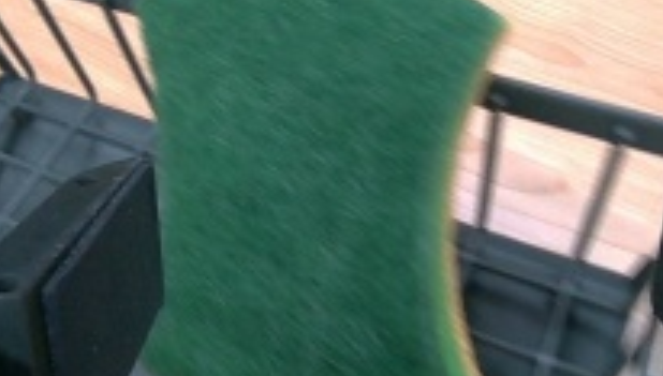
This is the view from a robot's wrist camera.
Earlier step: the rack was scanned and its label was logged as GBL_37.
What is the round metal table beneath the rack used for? The surface beneath the rack isn't metal; it looks like light wood with visible grain.
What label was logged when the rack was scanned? The label logged for the rack was GBL_37.
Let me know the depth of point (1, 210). 22.5 centimeters.
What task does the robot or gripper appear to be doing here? It seems to be moving a scrubbing sponge into or out of a dark rack.
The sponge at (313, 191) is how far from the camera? 13.9 centimeters.
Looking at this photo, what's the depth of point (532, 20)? 29.7 centimeters.
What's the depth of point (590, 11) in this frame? 29.7 centimeters.
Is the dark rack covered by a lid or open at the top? Open at the top
